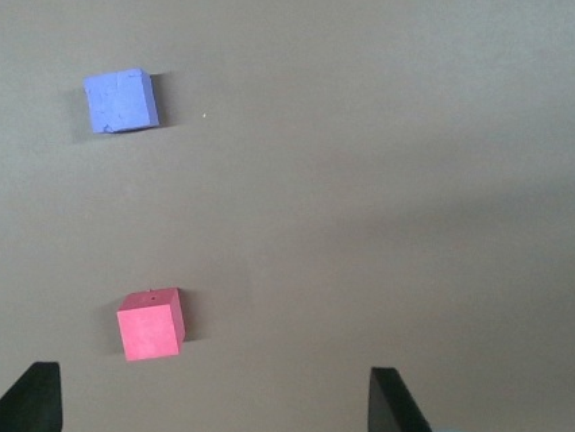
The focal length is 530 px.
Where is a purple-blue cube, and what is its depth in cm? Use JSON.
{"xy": [123, 105], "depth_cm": 54.5}
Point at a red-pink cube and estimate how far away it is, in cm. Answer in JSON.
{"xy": [150, 315], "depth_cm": 57.5}
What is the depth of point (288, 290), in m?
0.632
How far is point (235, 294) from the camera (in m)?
0.632
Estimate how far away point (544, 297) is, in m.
0.635
